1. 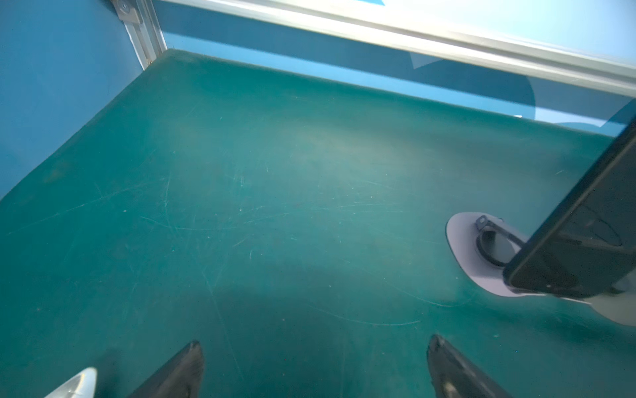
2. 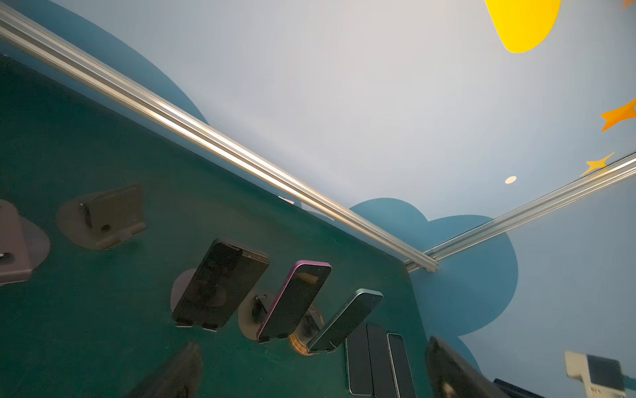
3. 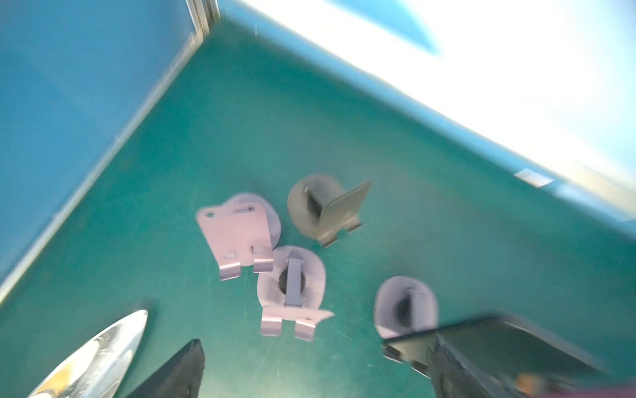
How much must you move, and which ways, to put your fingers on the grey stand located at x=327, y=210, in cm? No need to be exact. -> 2 cm right / 0 cm up / 13 cm forward
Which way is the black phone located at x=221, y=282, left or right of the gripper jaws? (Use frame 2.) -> left
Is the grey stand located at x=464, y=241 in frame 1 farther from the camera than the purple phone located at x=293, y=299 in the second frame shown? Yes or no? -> no
